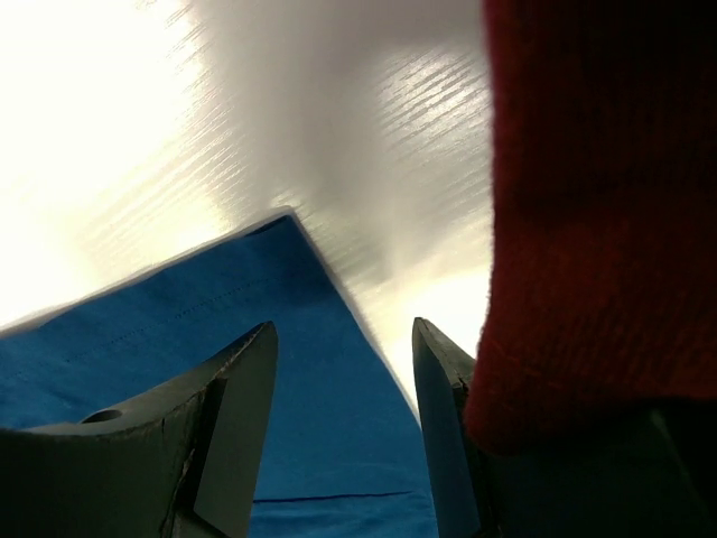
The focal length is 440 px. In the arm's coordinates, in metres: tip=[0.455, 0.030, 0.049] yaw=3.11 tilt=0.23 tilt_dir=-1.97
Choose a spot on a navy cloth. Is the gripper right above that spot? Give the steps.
Navy cloth: pixel (344, 473)
Spot straight below the gripper: (342, 296)
Gap right in the image ≈ -0.004 m
Gap up in the image ≈ -0.133 m
Image right, in the arm's axes = (cos(yaw), sin(yaw)) = (cos(3.11), sin(3.11)) = (-1.000, 0.032)
Image up, in the arm's axes = (-sin(yaw), cos(yaw)) = (-0.032, -1.000)
Move = gap right × image right + gap up × image up = -0.004 × (-1.000, 0.032) + (-0.133) × (-0.032, -1.000) = (0.008, 0.133) m
New position = tip + move = (0.455, 0.030) + (0.008, 0.133) = (0.463, 0.163) m
Distance to move = √(0.008² + 0.133²) = 0.133 m
Lined up (within 0.02 m)? 0.133 ≥ 0.02, so no
